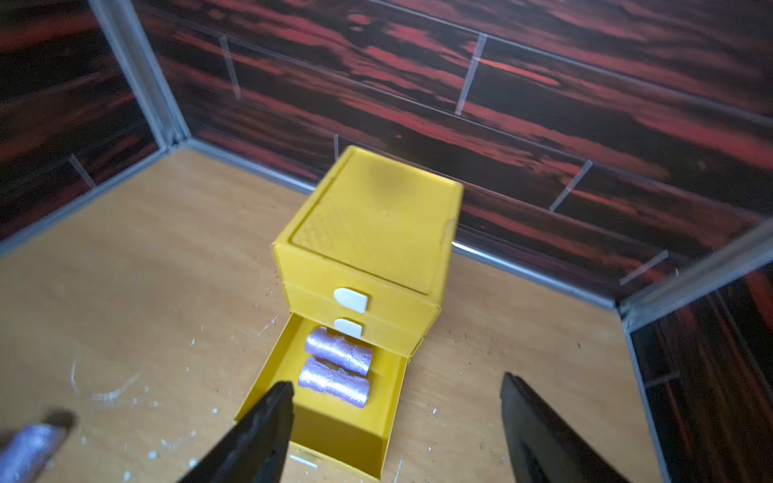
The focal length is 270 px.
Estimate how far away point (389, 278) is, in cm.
28.3
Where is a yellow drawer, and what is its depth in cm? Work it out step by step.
Location: (373, 226)
Opposite edges: (282, 281), (426, 334)
Size in the image = sqrt((426 - 282)^2 + (334 - 281)^2) = 153 px
Real size: about 18.6 cm
Depth = focal length * real size / size in the image = 270 * 18.6 / 153 = 32.8 cm
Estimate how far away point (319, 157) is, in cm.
62.9
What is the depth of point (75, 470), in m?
0.32
